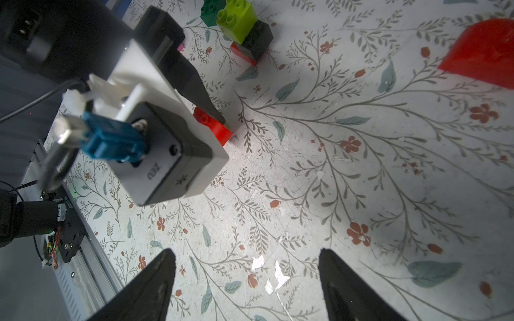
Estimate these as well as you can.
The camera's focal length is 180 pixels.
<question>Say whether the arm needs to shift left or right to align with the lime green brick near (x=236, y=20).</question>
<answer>left</answer>
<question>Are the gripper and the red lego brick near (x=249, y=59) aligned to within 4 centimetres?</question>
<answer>nope</answer>
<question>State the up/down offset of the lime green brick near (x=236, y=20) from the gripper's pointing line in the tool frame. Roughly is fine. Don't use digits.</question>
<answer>up by twelve centimetres</answer>
